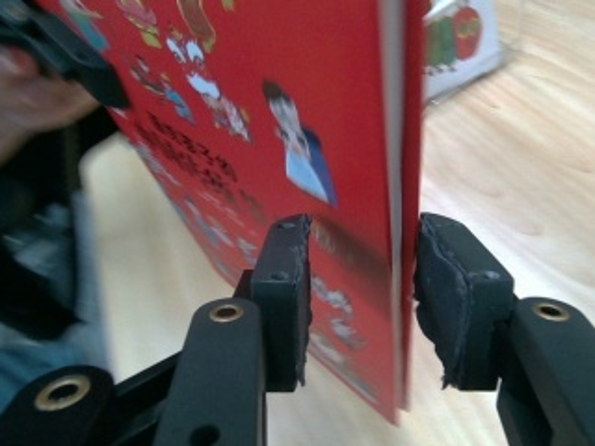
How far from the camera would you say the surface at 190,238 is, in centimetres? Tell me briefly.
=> Close to 40.9 cm.
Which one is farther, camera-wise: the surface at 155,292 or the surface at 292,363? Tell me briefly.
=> Probably the surface at 155,292.
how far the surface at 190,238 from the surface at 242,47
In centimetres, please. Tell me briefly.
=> Best guess: 34.3 cm.
